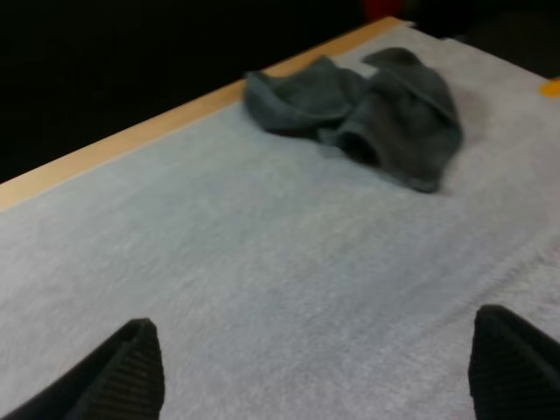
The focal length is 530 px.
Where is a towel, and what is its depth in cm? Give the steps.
Location: (367, 109)
Opposite edges: (293, 73), (462, 140)
Span in pixels = sqrt((462 - 293)**2 + (140 - 73)**2) = 182 px
Real span ~ 22.2 cm
Distance from the camera = focal length * real span / span in pixels = 530 * 22.2 / 182 = 64.6 cm
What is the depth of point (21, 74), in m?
0.79
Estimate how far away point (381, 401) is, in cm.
41.8
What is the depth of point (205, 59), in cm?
84.0
